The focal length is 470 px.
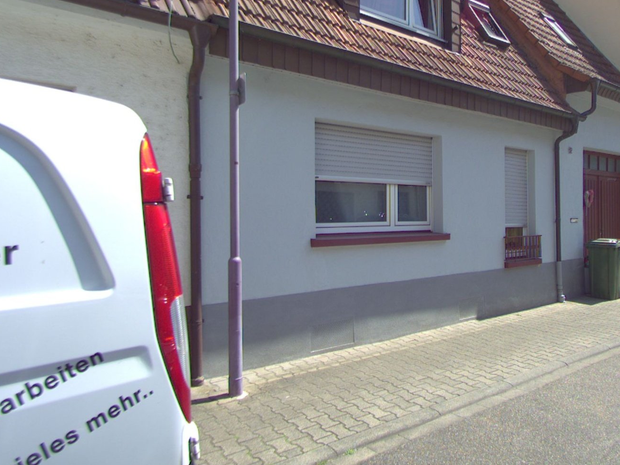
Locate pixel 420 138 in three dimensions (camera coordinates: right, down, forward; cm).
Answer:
(155, -126, 641)

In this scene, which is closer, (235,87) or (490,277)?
(235,87)

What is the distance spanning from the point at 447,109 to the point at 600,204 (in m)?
5.41

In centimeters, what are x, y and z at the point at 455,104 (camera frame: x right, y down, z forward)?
(196, -166, 614)

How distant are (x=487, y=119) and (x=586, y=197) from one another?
3870 millimetres

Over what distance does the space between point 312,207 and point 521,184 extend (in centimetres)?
433

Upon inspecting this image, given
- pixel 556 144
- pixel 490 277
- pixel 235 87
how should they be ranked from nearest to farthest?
pixel 235 87
pixel 490 277
pixel 556 144

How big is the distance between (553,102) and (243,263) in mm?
5971

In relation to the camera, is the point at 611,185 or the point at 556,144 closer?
the point at 556,144

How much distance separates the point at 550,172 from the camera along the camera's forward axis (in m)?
7.95

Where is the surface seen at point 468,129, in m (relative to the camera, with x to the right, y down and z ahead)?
(2.35, -1.46, 6.72)

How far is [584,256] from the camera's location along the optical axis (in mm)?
8697

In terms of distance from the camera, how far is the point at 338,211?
19.2ft

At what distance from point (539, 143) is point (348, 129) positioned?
4.03 m

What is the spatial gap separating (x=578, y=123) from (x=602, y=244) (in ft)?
7.22

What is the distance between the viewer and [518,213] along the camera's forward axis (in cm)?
769

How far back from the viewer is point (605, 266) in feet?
27.2

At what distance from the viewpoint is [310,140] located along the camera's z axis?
5.28 metres

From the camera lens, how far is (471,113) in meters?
6.75

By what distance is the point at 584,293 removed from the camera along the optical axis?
28.4 ft

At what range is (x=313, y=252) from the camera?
17.4ft

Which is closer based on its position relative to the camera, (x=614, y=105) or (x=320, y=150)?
(x=320, y=150)

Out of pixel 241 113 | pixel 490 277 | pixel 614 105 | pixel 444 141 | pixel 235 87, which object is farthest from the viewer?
pixel 614 105
